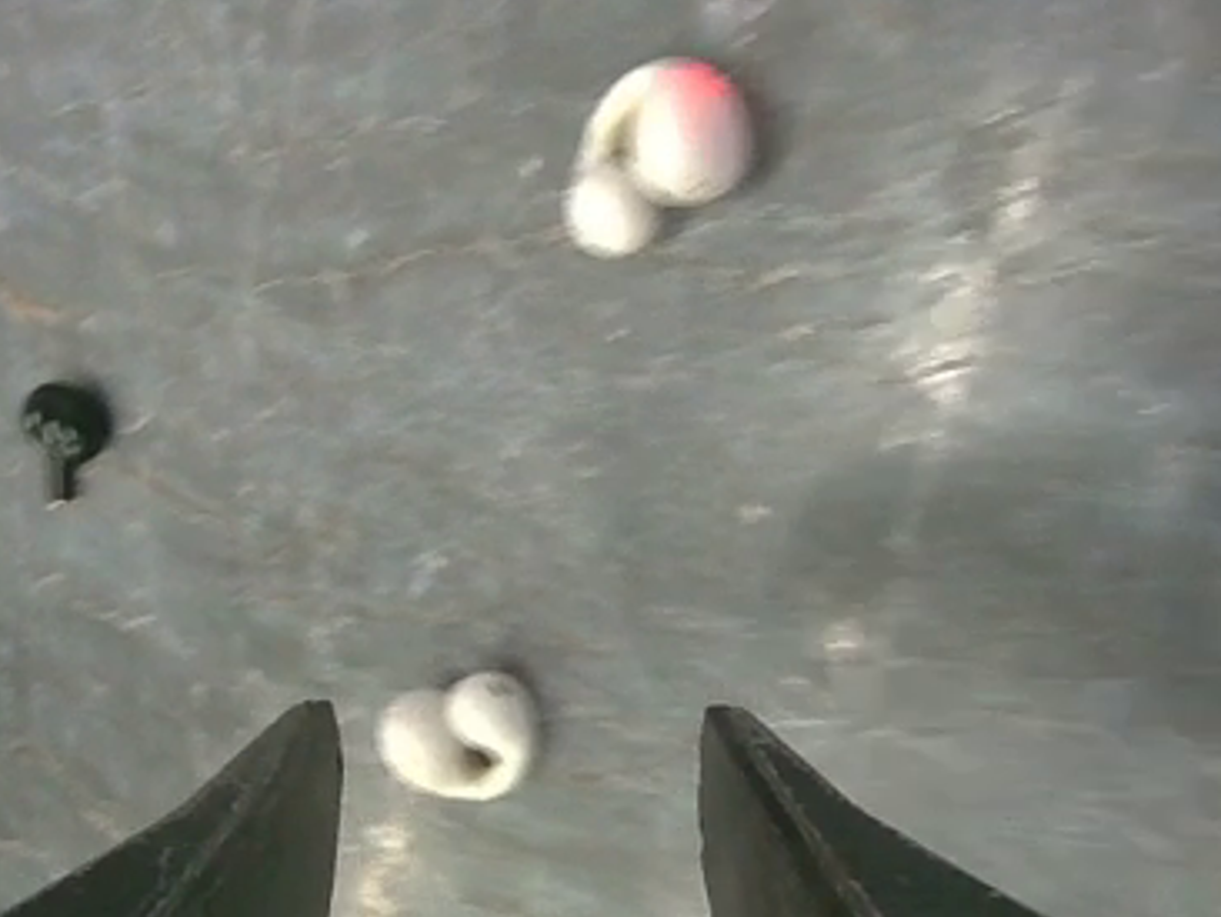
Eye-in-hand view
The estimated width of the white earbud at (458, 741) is 2.9 cm.
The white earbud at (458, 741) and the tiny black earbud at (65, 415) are 11.6 cm apart.
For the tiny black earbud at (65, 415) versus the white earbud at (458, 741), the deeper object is the tiny black earbud.
